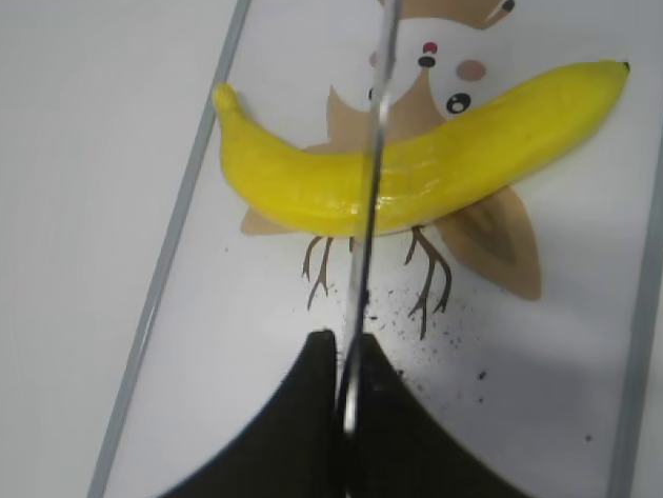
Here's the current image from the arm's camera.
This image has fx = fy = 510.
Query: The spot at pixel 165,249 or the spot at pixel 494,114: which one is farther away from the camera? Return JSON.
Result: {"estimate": "spot at pixel 165,249"}
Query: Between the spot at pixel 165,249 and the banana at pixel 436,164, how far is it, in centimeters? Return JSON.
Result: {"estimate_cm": 14.4}
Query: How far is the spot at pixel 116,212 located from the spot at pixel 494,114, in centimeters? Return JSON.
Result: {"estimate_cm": 19.9}
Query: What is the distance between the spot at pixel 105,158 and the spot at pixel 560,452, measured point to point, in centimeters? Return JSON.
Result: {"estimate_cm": 26.5}
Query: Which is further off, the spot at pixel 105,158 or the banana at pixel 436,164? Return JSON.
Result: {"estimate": "spot at pixel 105,158"}
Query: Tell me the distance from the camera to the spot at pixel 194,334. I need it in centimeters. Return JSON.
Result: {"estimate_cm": 25.5}
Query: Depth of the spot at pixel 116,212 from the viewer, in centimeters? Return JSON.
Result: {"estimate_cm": 28.0}
